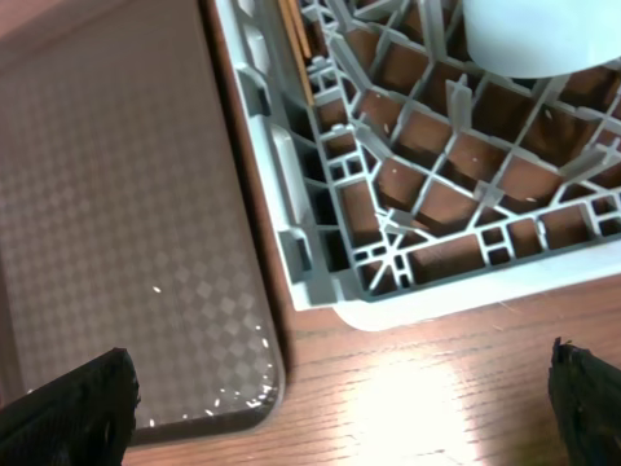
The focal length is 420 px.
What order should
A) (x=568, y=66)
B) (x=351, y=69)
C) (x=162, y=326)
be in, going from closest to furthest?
(x=568, y=66)
(x=351, y=69)
(x=162, y=326)

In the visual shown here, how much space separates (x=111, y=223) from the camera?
0.392 meters

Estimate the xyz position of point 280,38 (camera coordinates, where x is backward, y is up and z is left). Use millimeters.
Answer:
(-297, 138, 21)

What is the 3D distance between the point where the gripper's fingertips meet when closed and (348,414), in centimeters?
24.0

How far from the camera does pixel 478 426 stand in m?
0.280

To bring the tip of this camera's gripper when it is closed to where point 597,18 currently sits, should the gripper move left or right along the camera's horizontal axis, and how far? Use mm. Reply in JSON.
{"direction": "right", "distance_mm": 116}

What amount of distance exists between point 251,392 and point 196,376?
0.053 m

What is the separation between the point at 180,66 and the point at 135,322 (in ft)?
0.749

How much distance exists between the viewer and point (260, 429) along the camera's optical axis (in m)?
0.334

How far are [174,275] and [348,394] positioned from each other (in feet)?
0.578

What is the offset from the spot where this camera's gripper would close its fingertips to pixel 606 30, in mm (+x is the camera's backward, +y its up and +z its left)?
(-75, 121, -121)

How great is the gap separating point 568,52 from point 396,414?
24.9 centimetres

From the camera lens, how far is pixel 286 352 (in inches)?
13.01

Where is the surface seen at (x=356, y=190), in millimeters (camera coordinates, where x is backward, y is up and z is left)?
(-306, 31, -34)

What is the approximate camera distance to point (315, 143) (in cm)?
30.7

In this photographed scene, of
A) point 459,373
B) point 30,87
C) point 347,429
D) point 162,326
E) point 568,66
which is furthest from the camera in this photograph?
point 30,87

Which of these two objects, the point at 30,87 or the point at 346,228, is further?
the point at 30,87

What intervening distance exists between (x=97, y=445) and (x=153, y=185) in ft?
1.034

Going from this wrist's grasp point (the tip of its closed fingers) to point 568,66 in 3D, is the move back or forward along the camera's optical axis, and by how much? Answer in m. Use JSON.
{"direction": "forward", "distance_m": 0.090}

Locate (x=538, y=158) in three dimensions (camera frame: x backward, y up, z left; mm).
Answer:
(-259, 47, -146)

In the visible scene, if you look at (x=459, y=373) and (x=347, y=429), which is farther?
(x=347, y=429)

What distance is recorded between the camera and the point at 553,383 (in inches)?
3.54

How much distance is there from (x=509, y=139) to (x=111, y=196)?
13.26 inches

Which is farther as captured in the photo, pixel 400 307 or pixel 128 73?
pixel 128 73

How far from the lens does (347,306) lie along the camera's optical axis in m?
0.282

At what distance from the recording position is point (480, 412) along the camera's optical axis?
0.279 meters

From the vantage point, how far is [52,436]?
0.244 feet
